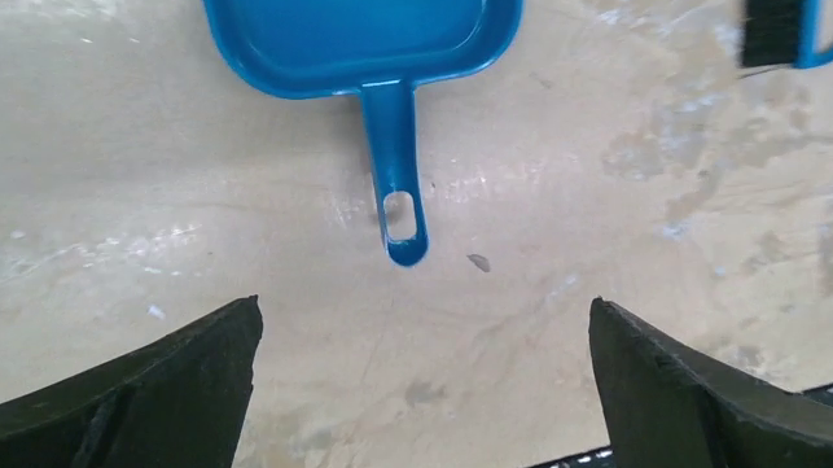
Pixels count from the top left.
Is the gripper pointing at the tiny grey fleck located at x=478, y=262 tightly enough, meaning within 2 inches? nope
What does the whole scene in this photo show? A blue dustpan-like object with a slotted handle lies on a worn, pale surface with stains and scuffs. Part of a blue item with dark bristles shows at the top right. Two dark gripper fingers reach in from the lower corners.
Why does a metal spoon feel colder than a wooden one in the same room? Metal conducts heat away from your hand faster than wood does.
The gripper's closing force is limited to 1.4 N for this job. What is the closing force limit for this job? 1.4 N
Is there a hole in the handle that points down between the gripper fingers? Yes, there is.
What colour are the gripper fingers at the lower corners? Black or very dark grey.
What is the projected distance from the fingertips to the tiny grey fleck located at x=478, y=262 along the approach direction? A rough figure will do. Tell me briefly. Approx. 3 inches.
